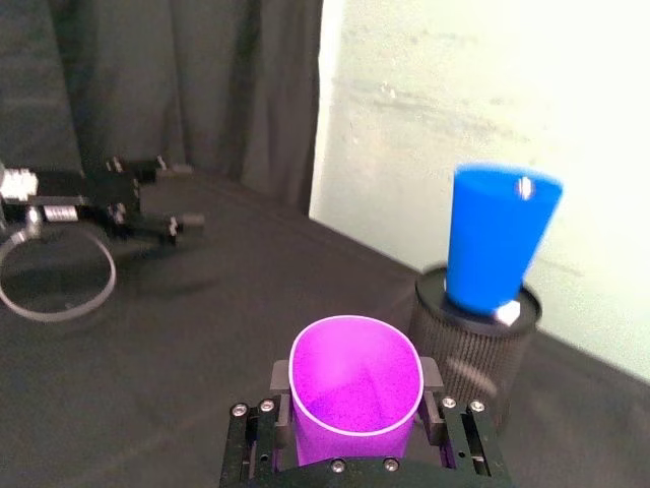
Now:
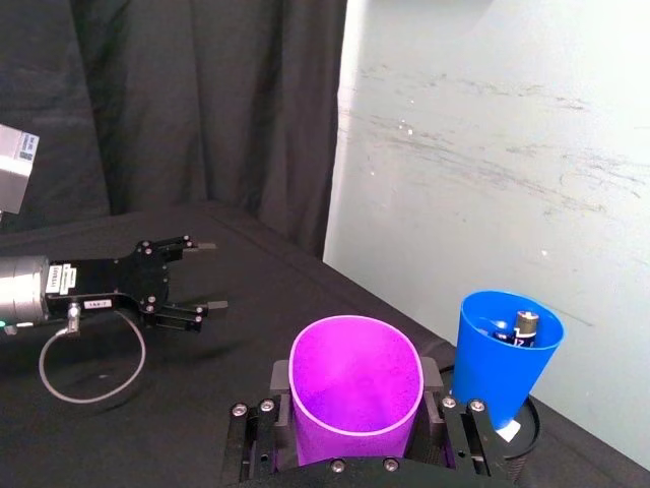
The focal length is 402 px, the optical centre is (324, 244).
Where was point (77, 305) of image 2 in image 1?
[37, 209]
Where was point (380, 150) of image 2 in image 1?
[363, 116]
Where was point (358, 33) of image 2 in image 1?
out of view
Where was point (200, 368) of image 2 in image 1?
[177, 300]
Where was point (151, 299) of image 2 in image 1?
[120, 206]
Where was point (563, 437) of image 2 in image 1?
[558, 356]
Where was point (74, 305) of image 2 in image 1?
[33, 208]
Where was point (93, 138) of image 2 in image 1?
[64, 91]
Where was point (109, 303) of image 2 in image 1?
[73, 213]
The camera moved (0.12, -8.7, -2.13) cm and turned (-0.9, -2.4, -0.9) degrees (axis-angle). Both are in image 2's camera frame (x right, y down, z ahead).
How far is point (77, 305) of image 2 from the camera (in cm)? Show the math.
In image 1: (37, 209)
Lens distortion: small
Without the rotation = (37, 209) rotated by (0.9, 2.4, 0.9) degrees = (62, 199)
Shift in y = 199 - 305 = -106 px
Pixels from centre = 199 - 244 = -45 px
Depth = (focal length · move down - pixels from centre · move ahead) / shift = (402 · (-8.7) - (-45) · (-2.13)) / (-106) = (-3497.4 - 95.85) / (-106) = -3593.25 / (-106) = 33.9 cm
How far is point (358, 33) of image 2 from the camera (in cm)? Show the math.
In image 1: out of view, so can't triangulate
Depth by eye ≈ 86.4 cm
